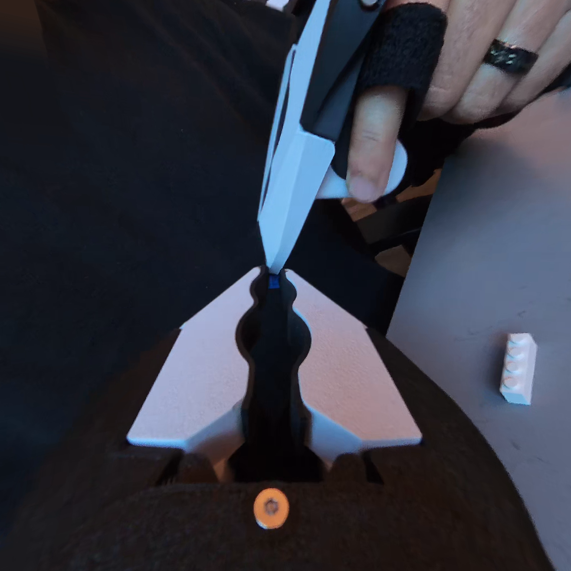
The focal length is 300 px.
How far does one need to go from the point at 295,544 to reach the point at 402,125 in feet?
0.446

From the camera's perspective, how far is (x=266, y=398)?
0.217m

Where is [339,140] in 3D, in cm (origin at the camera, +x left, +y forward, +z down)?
(-2.1, 12.2, -5.7)

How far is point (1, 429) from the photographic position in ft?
0.531

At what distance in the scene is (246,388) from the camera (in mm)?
74

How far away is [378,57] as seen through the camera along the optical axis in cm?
9.9

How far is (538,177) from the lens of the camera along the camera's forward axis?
23.0 centimetres

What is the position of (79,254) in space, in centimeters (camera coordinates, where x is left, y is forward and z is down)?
(13.1, 18.8, -1.9)

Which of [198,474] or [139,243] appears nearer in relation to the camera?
[198,474]

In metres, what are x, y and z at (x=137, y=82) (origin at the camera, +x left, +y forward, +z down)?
(0.114, 0.235, -0.154)

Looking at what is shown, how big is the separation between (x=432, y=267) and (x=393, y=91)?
0.160 metres

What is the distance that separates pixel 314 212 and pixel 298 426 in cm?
23.6

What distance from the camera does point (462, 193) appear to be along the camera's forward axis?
281mm

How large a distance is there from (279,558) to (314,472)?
17.3 cm

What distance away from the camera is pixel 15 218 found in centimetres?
18.0

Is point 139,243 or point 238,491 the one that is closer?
point 238,491

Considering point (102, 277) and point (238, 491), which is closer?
point (238, 491)

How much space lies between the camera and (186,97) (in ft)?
0.810

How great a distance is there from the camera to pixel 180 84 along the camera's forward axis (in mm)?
249

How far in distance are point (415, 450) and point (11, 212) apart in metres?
0.241

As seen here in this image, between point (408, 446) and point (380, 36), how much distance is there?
0.117m
